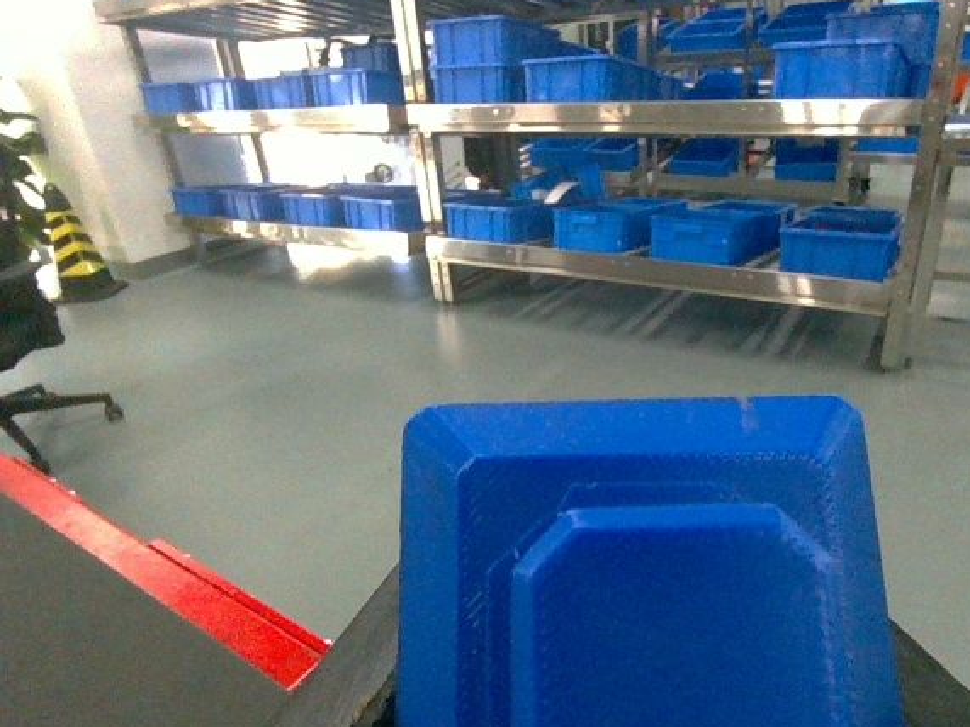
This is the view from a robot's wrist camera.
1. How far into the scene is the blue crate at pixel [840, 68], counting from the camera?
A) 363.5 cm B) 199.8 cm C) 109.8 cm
B) 199.8 cm
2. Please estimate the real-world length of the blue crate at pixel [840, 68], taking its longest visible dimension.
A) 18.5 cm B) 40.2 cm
B) 40.2 cm
